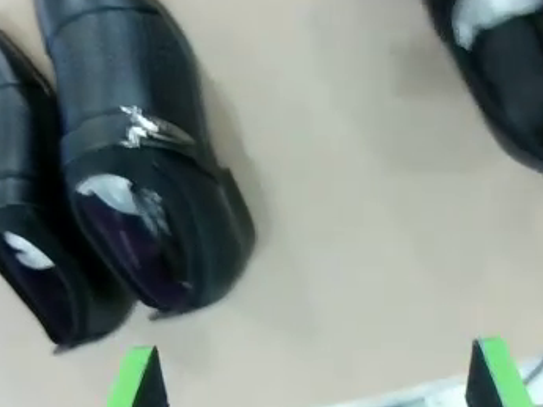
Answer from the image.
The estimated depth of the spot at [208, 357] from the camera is 47.9 centimetres.
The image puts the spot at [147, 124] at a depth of 32.5 centimetres.
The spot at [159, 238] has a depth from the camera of 34.0 centimetres.
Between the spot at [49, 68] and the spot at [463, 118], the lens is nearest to the spot at [463, 118].
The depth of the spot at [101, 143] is 31.9 centimetres.
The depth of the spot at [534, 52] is 28.5 centimetres.
